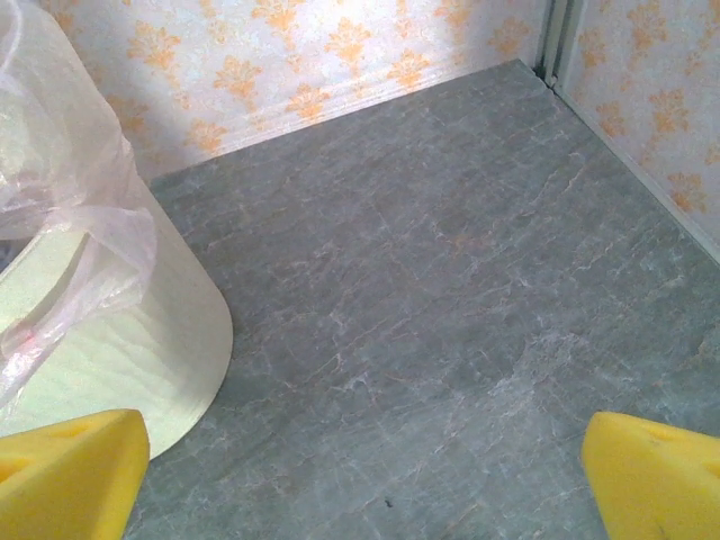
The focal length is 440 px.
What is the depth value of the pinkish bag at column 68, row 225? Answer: 22 cm.
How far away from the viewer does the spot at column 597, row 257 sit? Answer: 43 cm.
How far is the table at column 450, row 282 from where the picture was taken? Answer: 44 cm.
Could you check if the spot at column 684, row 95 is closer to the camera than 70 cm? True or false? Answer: True.
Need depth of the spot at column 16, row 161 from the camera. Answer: 19 cm.
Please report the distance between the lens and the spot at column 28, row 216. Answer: 20 cm.
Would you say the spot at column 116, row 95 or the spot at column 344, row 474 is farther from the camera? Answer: The spot at column 116, row 95.
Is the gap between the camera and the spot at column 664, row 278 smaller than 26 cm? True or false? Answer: False.
